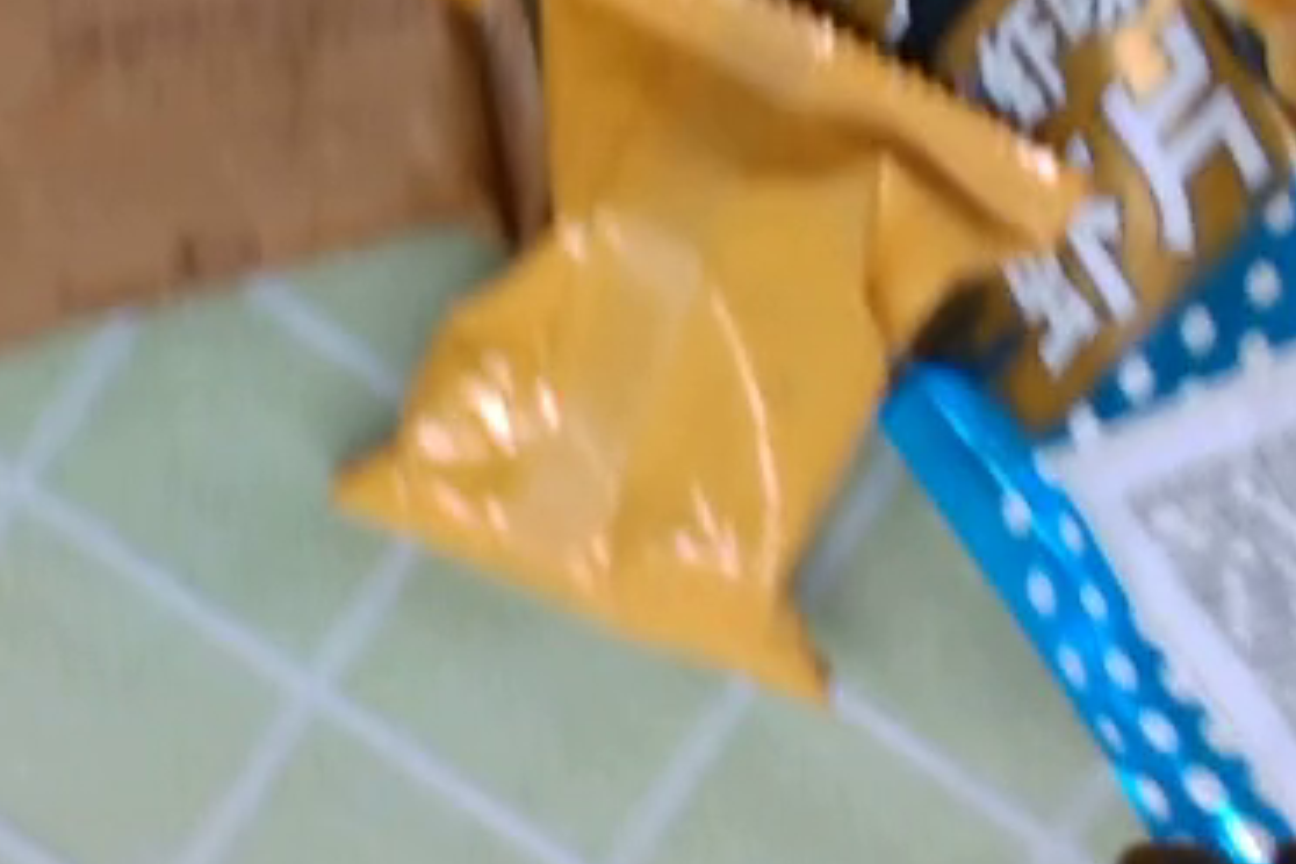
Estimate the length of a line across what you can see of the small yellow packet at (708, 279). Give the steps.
True size ≈ 8.1 cm
Opposite edges: (550, 597), (835, 26)
Size in pixels = √((835 − 550)² + (597 − 26)²) = 638 px
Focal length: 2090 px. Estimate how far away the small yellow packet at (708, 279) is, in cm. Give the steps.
Depth = focal length × true size / size in pixels = 2090 × 8.1 / 638 = 26.5 cm
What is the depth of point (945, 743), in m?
0.296
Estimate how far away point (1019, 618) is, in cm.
28.8
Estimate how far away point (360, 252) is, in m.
0.283
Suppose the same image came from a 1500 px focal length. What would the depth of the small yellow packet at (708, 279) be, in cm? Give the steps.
Depth = focal length × true size / size in pixels = 1500 × 8.1 / 638 = 19.0 cm
